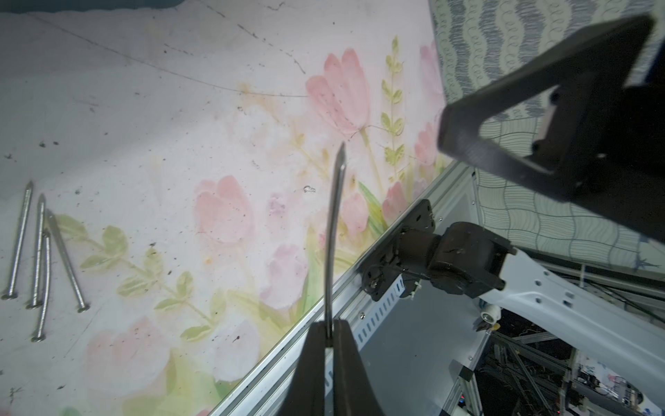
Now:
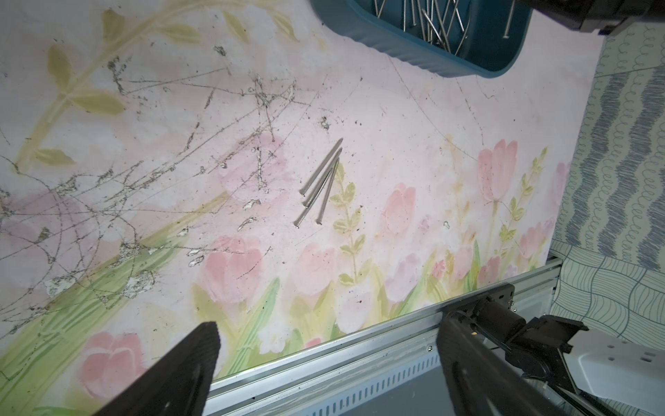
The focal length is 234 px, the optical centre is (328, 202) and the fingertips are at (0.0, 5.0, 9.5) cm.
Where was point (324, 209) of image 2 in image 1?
[82, 286]
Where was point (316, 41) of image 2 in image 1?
out of view
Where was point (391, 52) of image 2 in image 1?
out of view
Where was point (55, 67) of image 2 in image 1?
out of view
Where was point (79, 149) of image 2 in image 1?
out of view
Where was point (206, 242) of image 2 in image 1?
out of view
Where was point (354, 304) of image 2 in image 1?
[230, 345]
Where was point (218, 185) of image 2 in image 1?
out of view
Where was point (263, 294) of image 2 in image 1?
out of view
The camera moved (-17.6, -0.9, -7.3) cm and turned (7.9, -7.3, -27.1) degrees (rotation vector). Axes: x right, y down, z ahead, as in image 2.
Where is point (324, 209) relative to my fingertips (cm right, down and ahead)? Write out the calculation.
Match in image 1: (82, 286)
Lens distortion: small
Without the rotation = (82, 286) rotated by (-7.9, 7.3, 27.1) degrees = (116, 204)
Shift in x = 116 - 324 = -208 px
Pixels from centre = 116 - 328 = -212 px
Depth = (focal length * move right - pixels from centre * move ahead) / shift = (234 * (-17.6) - (-212) * (-7.3)) / (-208) = (-4118.4 - 1547.6) / (-208) = -5666 / (-208) = 27.2 cm
Right of the camera = (x - centre x) * depth / focal length = (324 - 328) * 27.2 / 234 = -0.5 cm
Down from the camera = (y - centre y) * depth / focal length = (209 - 202) * 27.2 / 234 = 0.8 cm
Offset = (right, down, depth) - fingertips = (-0.5, 0.8, 27.2) - (0.0, 5.0, 9.5) = (-0.5, -4.2, 17.7) cm
Between the fingers? no
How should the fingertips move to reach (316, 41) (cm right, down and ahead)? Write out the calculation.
Match in image 1: out of view, so can't triangulate
Depth by eye ≈ 23.0 cm
Right of the camera ≈ -1.1 cm
Down from the camera ≈ -14.9 cm
Offset = (right, down, depth) - fingertips = (-1.1, -14.9, 23.0) - (0.0, 5.0, 9.5) = (-1.1, -19.9, 13.5) cm
Between the fingers? no
